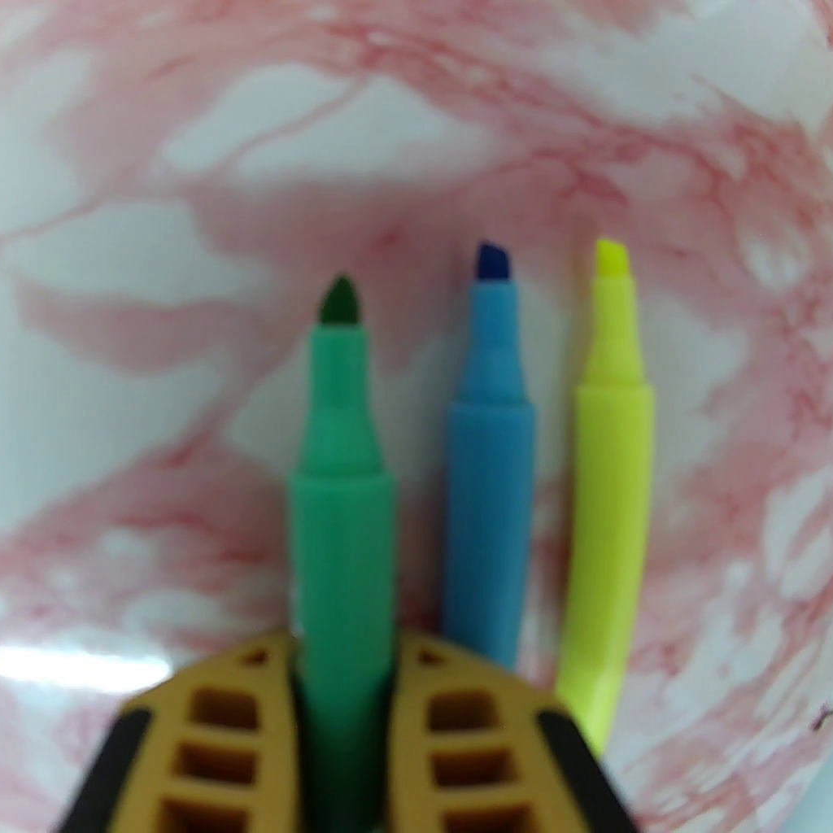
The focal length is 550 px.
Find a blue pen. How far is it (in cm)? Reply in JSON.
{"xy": [494, 457], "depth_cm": 8.2}
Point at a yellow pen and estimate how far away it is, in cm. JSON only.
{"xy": [608, 490], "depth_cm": 8.8}
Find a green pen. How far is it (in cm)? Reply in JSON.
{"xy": [342, 457], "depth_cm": 7.1}
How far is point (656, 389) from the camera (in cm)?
9.9
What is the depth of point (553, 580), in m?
0.100
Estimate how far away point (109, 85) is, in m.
0.079
